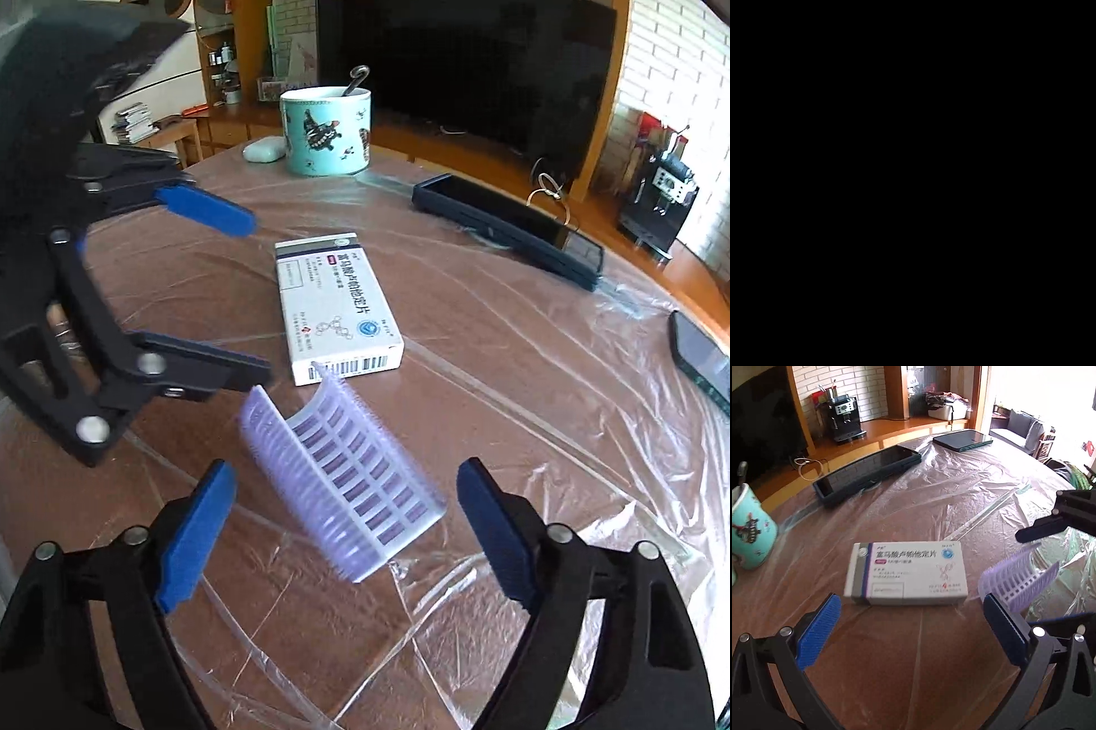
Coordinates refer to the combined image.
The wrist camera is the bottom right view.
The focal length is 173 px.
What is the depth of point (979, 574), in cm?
14.4
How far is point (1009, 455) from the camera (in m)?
0.276
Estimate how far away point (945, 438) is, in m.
0.294
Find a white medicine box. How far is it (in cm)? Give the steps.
Location: (905, 573)
Edges: (846, 574), (965, 572)
Size in pixels = √((965 − 846)² + (574 − 572)²) = 119 px
Real size ≈ 9.3 cm
Depth = focal length × real size / size in pixels = 173 × 9.3 / 119 = 13.5 cm
